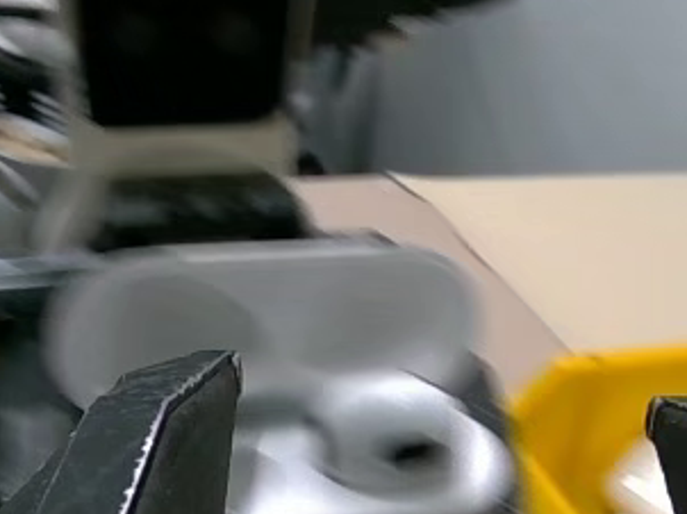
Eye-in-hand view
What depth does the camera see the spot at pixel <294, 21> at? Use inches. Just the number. 6.6
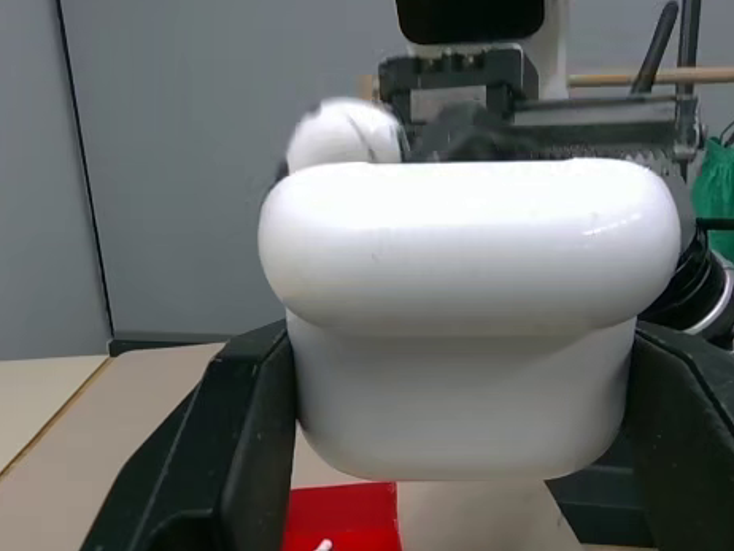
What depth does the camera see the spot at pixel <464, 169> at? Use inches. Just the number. 3.0
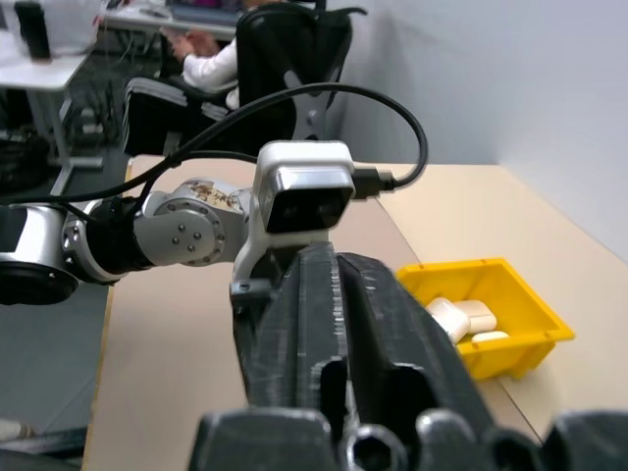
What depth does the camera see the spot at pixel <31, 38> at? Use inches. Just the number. 49.0
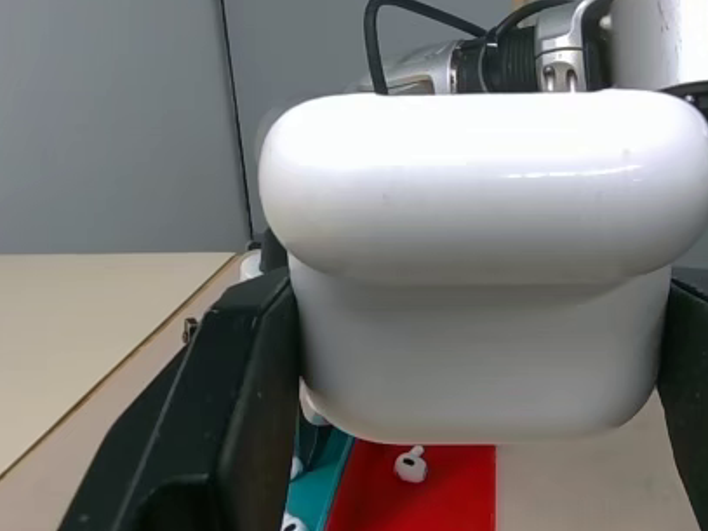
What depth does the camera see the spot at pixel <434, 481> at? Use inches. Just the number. 13.8
